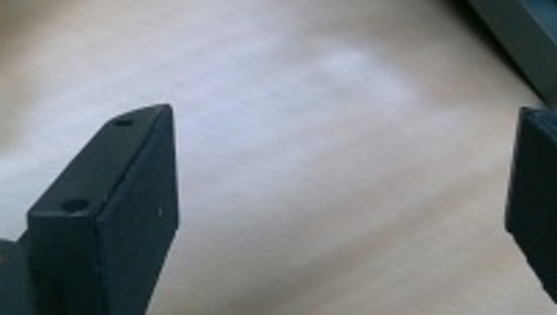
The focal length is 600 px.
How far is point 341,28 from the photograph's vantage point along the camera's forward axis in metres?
0.169

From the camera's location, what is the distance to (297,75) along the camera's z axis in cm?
16.2

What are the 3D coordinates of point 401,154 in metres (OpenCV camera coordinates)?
(0.033, -0.001, 0.159)

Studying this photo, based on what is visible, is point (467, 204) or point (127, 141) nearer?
point (127, 141)

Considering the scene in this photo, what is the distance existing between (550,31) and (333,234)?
76mm

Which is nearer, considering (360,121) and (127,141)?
(127,141)

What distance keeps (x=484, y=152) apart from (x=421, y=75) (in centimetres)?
2.8

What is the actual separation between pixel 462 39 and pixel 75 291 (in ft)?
0.459

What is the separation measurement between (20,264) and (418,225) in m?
0.108

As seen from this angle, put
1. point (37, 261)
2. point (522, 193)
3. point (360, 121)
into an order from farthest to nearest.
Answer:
point (360, 121) > point (522, 193) > point (37, 261)

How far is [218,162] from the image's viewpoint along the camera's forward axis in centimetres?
15.1

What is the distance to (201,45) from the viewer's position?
16.1 cm

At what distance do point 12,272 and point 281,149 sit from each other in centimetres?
9.4

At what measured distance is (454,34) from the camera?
0.175 metres

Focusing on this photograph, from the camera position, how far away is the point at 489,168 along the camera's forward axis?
16.2 cm

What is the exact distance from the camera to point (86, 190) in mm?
74

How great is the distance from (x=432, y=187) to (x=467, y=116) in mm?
25

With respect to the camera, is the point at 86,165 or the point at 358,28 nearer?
the point at 86,165

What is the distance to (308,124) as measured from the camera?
158 millimetres

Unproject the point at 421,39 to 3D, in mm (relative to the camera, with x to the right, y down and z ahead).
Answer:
(42, -35, 172)

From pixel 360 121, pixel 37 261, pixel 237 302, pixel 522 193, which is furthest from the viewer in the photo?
pixel 360 121

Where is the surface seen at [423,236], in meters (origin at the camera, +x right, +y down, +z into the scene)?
(0.037, 0.020, 0.153)

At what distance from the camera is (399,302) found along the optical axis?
146mm
